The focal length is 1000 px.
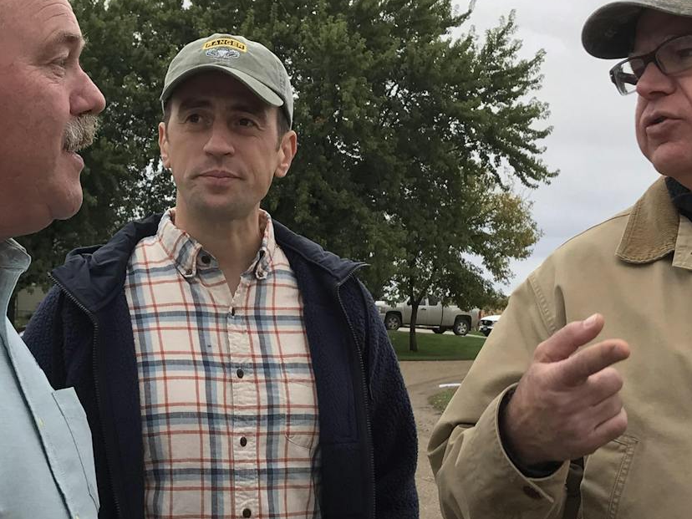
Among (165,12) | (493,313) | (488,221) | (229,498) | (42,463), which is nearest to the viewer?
(42,463)

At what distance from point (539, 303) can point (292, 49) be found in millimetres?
21754

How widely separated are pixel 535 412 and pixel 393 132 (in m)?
23.4

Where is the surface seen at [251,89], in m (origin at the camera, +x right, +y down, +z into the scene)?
(-0.27, -0.48, 2.86)

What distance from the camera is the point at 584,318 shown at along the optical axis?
243cm

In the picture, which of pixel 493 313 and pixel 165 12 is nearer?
pixel 165 12

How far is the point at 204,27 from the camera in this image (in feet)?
75.4

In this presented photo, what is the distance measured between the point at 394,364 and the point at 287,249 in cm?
47

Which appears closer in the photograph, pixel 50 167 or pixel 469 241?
pixel 50 167

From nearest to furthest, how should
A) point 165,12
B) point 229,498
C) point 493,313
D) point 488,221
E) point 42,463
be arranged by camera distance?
1. point 42,463
2. point 229,498
3. point 165,12
4. point 488,221
5. point 493,313

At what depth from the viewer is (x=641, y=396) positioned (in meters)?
2.31

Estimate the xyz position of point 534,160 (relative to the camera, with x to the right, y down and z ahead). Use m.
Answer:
(4.87, -2.54, 26.37)

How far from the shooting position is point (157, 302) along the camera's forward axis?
2.71m

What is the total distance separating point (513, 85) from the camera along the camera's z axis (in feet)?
88.5

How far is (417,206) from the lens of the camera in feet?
84.9

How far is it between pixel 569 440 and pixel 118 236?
4.66 ft

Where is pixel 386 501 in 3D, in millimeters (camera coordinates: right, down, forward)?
(122, 731, 3000)

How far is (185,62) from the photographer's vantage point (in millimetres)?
2912

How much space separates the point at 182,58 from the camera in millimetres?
2967

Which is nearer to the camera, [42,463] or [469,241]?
[42,463]

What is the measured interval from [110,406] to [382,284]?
22.8 metres

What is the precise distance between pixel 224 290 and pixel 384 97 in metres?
23.0

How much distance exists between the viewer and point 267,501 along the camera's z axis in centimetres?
256
